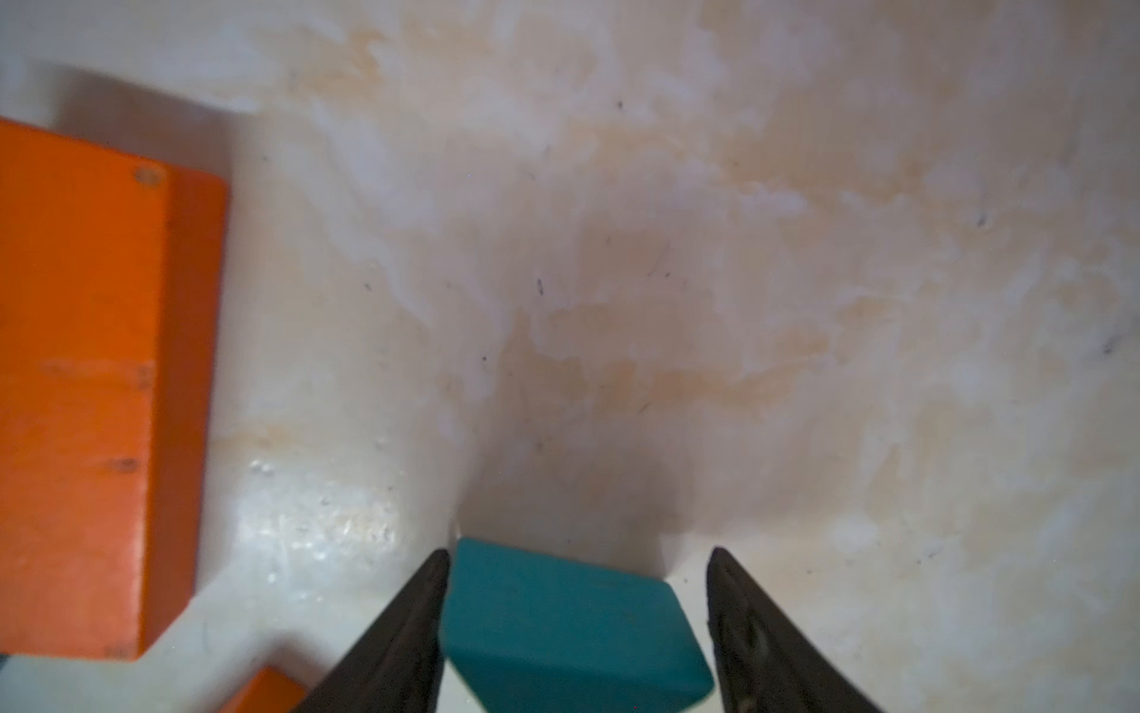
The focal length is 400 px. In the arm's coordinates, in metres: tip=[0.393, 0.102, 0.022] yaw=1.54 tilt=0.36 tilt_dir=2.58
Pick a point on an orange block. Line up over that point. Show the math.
Orange block: at (113, 224)
Spot straight below the gripper: (564, 552)
Gap right in the image: about -0.078 m
Gap up in the image: about 0.075 m
Image right, in the arm's axes = (cos(yaw), sin(yaw)) = (cos(1.54), sin(1.54)) = (0.031, 1.000)
Image up, in the arm's axes = (-sin(yaw), cos(yaw)) = (-1.000, 0.031)
Move = gap right * image right + gap up * image up = -0.078 * (0.031, 1.000) + 0.075 * (-1.000, 0.031) = (-0.077, -0.076) m
New position = tip + move = (0.393, 0.102) + (-0.077, -0.076) = (0.316, 0.026) m
Distance to move = sqrt((-0.077)^2 + (-0.076)^2) = 0.108 m
Lined up before the move (within 0.02 m)? 0.108 >= 0.02, so no
